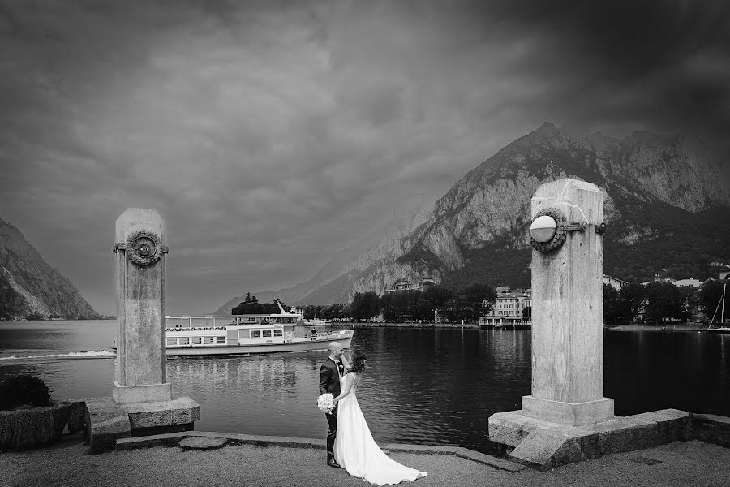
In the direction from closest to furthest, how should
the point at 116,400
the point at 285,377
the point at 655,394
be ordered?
the point at 116,400, the point at 655,394, the point at 285,377

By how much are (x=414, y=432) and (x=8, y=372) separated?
134ft

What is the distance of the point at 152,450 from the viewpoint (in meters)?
10.3

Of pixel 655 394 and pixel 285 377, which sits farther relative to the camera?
pixel 285 377

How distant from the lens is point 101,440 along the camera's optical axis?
404 inches

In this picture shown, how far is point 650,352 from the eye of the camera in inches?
2657

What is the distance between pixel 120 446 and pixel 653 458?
9282mm

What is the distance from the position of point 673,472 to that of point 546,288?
3459 mm

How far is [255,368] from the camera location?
173ft

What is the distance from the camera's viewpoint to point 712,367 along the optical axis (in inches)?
2026

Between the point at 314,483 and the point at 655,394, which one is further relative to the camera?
the point at 655,394

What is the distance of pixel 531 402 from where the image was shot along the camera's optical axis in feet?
33.8

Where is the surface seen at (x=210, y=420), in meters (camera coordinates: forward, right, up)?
(26.78, -7.36, -8.41)

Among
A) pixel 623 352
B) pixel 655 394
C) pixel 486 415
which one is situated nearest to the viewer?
pixel 486 415

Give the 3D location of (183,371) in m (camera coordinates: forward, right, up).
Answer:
(50.81, -16.39, -11.55)

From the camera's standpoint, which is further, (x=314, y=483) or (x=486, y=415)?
(x=486, y=415)

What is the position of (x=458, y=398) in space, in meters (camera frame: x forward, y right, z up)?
(33.34, 5.56, -9.17)

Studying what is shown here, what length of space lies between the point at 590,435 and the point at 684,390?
33162 millimetres

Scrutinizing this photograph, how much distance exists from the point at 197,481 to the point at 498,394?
96.1 feet

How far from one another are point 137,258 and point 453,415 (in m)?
19.7

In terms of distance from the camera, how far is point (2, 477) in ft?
29.2

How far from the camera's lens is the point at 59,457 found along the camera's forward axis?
10047 mm

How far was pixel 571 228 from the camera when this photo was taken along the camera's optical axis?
32.9ft
